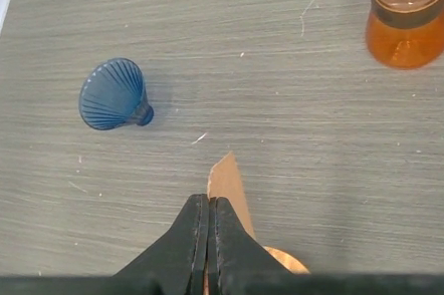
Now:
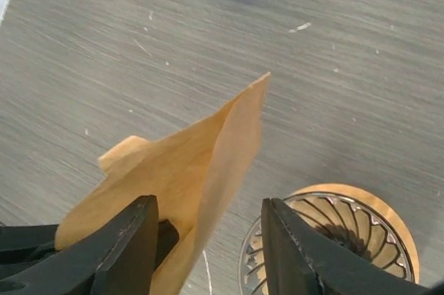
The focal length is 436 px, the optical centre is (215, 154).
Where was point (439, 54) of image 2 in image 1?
[307, 131]
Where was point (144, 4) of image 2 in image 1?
[73, 151]
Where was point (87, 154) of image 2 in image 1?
hidden
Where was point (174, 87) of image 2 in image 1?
[110, 213]
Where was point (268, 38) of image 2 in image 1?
[177, 153]
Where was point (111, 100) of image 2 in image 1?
[57, 239]
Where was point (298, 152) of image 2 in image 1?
hidden
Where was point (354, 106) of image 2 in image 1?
[256, 188]
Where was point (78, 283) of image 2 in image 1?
on the gripper
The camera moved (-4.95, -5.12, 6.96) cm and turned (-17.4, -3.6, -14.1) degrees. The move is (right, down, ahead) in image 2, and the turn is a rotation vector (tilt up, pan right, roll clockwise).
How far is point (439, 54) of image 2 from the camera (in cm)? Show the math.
Same point in image 1: (307, 131)
Lens distortion: small
Without the rotation = (307, 131) rotated by (17.4, 3.6, 14.1) degrees = (362, 21)
Disparity in x = 362 − 439 = -77 px
Pixels from centre = 362 − 215 = 147 px
Depth = (focal length × move right − pixels from centre × move ahead) ÷ disparity = (436 × (-4.95) − 147 × 6.96) ÷ (-77) = (-2158.2 − 1023.12) ÷ (-77) = -3181.32 ÷ (-77) = 41.3 cm
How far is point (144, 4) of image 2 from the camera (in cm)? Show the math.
Same point in image 1: (73, 151)
Lens distortion: small
Without the rotation = (73, 151) rotated by (17.4, 3.6, 14.1) degrees = (117, -17)
Disparity in x = 117 − 144 = -27 px
Pixels from centre = 117 − 215 = -98 px
Depth = (focal length × move right − pixels from centre × move ahead) ÷ disparity = (436 × (-4.95) − (-98) × 6.96) ÷ (-27) = (-2158.2 − (-682.08)) ÷ (-27) = -1476.12 ÷ (-27) = 54.7 cm
